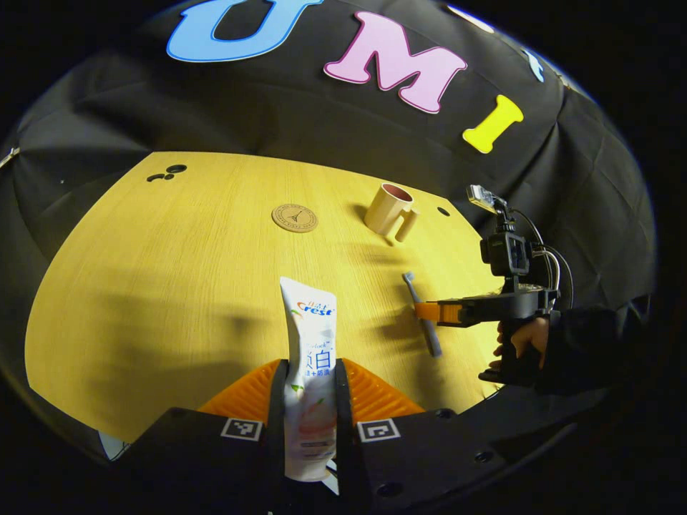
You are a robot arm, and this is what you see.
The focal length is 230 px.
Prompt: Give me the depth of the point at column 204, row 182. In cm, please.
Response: About 41.6 centimeters.

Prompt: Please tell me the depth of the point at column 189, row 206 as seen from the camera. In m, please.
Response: About 0.351 meters.

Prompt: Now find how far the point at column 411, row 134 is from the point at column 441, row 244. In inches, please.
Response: About 14.6 inches.

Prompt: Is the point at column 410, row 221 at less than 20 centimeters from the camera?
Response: No.

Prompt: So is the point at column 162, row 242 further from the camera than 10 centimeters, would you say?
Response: Yes.

